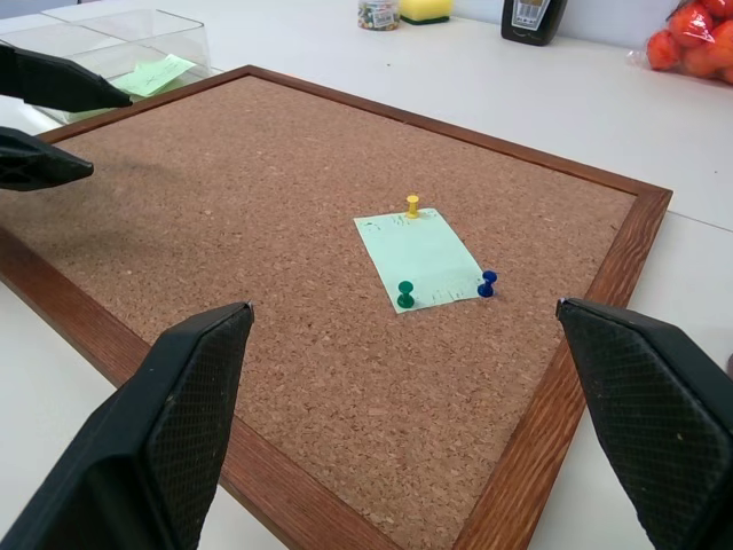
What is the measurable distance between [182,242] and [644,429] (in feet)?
0.72

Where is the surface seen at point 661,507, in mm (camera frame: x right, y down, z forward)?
(47, 36, 69)

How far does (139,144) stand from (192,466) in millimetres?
309

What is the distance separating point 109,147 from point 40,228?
0.321 feet

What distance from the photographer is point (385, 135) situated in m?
0.34

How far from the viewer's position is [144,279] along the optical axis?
21.5 cm

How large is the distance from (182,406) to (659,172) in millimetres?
372

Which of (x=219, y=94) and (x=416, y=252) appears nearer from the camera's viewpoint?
(x=416, y=252)

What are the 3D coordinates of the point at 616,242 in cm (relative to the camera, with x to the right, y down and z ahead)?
(14.0, -1.8, 24.3)

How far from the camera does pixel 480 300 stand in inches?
8.21

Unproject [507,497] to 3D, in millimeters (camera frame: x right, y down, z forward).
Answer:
(48, 73, 145)

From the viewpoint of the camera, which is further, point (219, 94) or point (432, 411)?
point (219, 94)

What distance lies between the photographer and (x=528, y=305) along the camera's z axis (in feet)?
0.68

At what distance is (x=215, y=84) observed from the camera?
0.41 m

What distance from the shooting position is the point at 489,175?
11.68 inches

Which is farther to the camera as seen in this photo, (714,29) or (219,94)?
(714,29)

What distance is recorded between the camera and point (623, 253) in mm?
235

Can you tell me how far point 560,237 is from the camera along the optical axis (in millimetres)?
246

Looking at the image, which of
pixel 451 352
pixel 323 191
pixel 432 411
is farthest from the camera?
pixel 323 191

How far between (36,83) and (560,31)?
623 mm

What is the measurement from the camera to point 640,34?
0.56 meters

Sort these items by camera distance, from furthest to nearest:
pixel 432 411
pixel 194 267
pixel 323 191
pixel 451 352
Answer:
pixel 323 191
pixel 194 267
pixel 451 352
pixel 432 411

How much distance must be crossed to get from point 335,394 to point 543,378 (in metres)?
0.08
